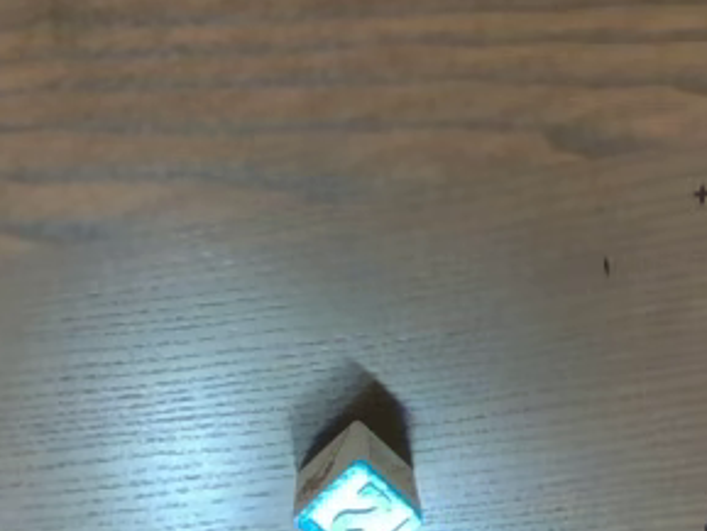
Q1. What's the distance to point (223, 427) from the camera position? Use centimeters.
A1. 27.2

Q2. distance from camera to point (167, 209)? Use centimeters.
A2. 25.5

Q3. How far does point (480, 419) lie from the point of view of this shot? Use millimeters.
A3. 273

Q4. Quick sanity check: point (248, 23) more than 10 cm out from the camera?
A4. Yes

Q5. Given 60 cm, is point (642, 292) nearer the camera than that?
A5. Yes

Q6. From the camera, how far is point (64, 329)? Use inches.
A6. 10.3

